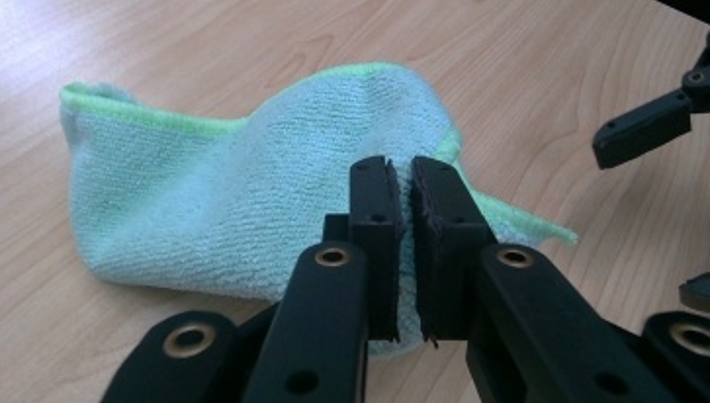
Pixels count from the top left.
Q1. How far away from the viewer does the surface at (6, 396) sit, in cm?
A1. around 15.7 cm

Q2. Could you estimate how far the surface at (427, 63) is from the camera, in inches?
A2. around 10.6 in

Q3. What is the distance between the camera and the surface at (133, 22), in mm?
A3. around 262 mm

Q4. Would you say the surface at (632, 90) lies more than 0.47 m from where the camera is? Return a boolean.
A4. false

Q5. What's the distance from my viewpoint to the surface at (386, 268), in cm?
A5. around 8.5 cm

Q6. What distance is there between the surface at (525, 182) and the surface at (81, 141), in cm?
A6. around 21.1 cm

